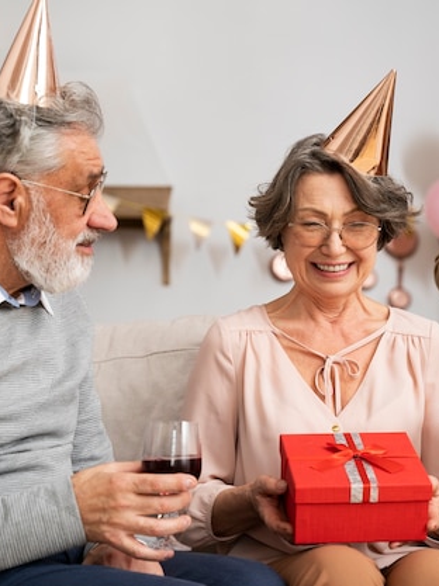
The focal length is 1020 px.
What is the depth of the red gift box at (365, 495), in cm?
179.5
